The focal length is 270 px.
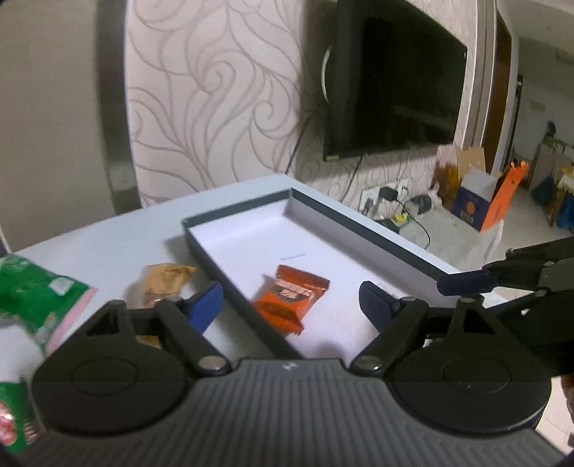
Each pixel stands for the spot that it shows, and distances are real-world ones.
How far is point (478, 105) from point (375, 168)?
1109mm

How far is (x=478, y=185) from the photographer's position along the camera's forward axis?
103.3 centimetres

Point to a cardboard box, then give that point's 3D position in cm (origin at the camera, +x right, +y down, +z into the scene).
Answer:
[481, 201], at (90.8, -9.5, 102.2)

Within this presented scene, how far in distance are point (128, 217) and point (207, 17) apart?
40.5 cm

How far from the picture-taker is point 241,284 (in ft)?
0.855

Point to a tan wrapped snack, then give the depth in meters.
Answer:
[165,280], 0.211 meters

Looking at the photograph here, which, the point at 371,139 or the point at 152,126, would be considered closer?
the point at 152,126

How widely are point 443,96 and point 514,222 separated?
2409mm

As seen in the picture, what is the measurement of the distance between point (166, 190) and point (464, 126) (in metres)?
1.666

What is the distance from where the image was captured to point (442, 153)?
1234mm

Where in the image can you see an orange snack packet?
(291, 300)

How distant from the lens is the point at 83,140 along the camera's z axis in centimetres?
32.7

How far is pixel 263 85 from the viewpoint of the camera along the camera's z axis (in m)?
0.537

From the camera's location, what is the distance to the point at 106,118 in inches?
13.15

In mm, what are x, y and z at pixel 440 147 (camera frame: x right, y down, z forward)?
(780, -386, 1185)

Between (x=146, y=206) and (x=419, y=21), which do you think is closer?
(x=146, y=206)

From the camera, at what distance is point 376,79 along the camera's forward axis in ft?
2.013

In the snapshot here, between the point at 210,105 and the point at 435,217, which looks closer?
the point at 210,105

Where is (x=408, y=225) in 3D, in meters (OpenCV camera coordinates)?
(0.505, 0.015, 1.059)

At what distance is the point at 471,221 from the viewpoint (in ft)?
3.581

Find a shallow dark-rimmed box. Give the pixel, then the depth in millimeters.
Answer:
(340, 253), 315 millimeters

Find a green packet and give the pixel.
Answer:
(32,295)
